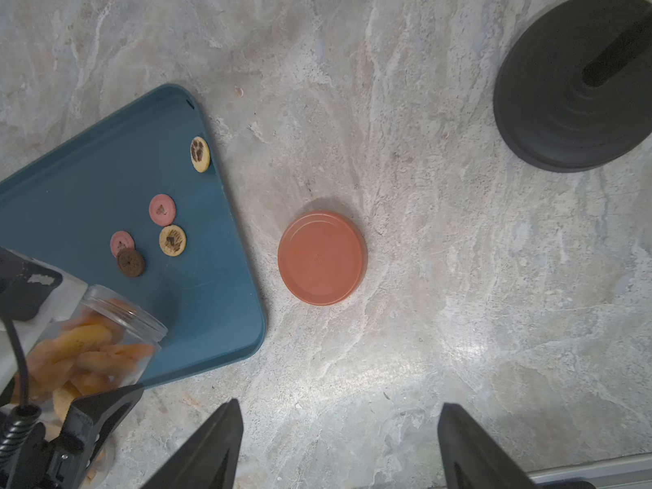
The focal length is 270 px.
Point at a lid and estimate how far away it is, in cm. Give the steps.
Position in the image: (322, 250)
Opposite edges: (278, 257), (366, 257)
Apparent size = 366 − 278 = 88 px
Real size ≈ 8.4 cm
Depth = focal length × real size / apparent size = 270 × 8.4 / 88 = 25.8 cm
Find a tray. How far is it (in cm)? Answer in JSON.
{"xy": [53, 212], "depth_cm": 32.7}
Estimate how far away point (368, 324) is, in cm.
26.5
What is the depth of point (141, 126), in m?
0.29
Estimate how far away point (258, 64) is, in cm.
26.6
